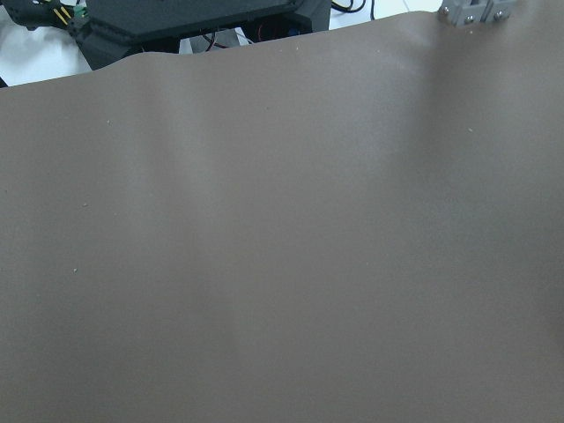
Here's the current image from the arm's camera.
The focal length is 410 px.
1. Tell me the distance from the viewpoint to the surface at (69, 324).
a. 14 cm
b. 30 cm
b. 30 cm
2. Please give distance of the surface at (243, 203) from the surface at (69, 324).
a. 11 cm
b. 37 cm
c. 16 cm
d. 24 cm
c. 16 cm
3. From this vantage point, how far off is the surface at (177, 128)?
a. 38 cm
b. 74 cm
a. 38 cm
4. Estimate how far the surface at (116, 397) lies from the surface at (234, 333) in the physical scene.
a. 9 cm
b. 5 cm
a. 9 cm
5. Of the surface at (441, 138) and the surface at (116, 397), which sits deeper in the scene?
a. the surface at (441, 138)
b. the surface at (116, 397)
a. the surface at (441, 138)
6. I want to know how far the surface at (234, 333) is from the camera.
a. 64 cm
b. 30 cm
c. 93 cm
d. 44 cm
b. 30 cm
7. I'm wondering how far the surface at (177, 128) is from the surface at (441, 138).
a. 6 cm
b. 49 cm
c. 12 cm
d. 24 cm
d. 24 cm
